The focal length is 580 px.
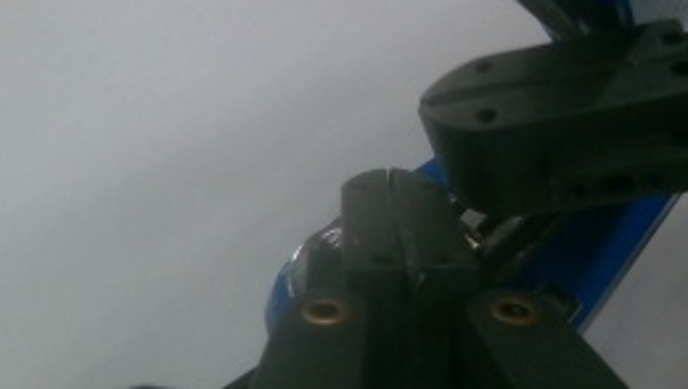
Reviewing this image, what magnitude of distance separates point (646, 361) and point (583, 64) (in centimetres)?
8.2

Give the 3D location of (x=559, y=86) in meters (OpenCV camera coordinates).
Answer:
(0.032, -0.016, 0.087)

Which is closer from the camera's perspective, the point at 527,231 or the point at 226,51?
the point at 527,231

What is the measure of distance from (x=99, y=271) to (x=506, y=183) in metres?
0.102

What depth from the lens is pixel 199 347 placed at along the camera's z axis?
0.130 metres

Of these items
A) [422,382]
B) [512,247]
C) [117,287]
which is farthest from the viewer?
[117,287]

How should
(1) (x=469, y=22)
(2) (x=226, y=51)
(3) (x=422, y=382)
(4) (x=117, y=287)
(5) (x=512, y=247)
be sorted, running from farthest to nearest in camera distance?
1. (1) (x=469, y=22)
2. (2) (x=226, y=51)
3. (4) (x=117, y=287)
4. (5) (x=512, y=247)
5. (3) (x=422, y=382)

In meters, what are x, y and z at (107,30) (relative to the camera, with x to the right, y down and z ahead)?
(-0.086, -0.060, 0.205)

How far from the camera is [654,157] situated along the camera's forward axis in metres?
0.083

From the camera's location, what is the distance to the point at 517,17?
0.227 m

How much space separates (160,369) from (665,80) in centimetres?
11.1

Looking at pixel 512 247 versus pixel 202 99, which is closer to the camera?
pixel 512 247

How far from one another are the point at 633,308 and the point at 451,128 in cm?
8.6

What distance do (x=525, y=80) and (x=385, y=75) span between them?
111 mm

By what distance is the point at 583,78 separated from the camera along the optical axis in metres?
0.086

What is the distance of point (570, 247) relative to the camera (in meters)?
0.133

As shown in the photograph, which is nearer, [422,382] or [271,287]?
[422,382]

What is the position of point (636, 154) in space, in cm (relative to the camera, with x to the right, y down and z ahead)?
(4.2, -0.6, 8.4)

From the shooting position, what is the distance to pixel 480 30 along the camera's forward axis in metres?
0.219

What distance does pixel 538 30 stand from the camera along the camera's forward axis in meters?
0.222

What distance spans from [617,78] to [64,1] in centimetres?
20.5

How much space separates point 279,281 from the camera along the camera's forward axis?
0.449ft

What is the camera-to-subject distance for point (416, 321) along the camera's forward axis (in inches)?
2.57
